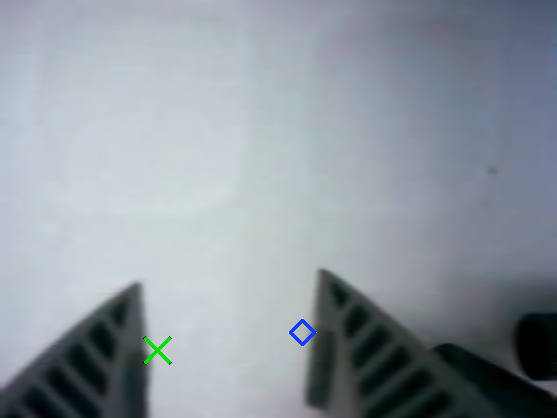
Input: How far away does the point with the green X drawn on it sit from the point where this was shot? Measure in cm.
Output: 18.3 cm
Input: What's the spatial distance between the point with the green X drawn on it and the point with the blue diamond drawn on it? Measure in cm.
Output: 6.7 cm
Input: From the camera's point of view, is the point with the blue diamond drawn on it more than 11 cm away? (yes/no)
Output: yes
